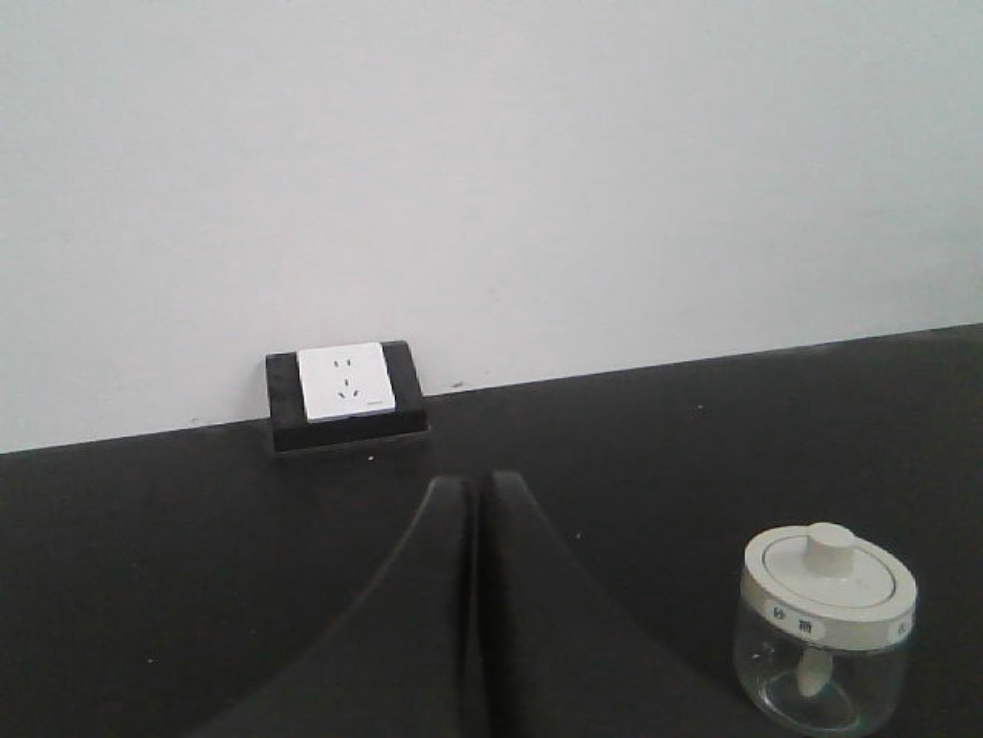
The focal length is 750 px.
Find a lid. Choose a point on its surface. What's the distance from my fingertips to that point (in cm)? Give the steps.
Where the fingertips would meet: pixel (479, 524), depth ≈ 12.0 cm
Lid: pixel (824, 585), depth ≈ 37.6 cm
Ahead = object depth - fingertip depth = 37.6 - 12.0 = 25.6 cm
Right of the fingertips ≈ 17.1 cm
Down from the fingertips ≈ 9.3 cm
Total distance = √(ahead² + right² + down²) = √(25.6² + 17.1² + 9.3²) = 32.2 cm
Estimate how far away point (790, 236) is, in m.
0.93
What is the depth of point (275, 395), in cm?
74.4
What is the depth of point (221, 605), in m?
0.50
